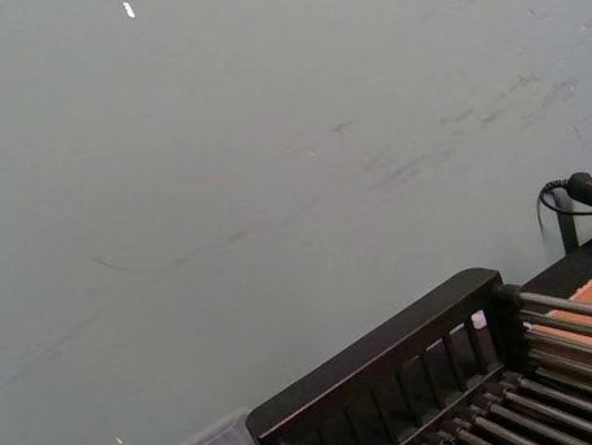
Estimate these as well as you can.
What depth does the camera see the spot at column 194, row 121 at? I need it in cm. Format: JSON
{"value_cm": 41.1}
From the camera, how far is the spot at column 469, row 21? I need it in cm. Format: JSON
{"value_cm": 50.9}
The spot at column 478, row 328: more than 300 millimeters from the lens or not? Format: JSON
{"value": true}
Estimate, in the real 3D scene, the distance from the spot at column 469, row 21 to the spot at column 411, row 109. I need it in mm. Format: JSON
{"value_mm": 102}
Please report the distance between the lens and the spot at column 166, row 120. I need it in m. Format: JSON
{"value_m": 0.402}
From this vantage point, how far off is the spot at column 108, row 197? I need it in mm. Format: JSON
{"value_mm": 400}
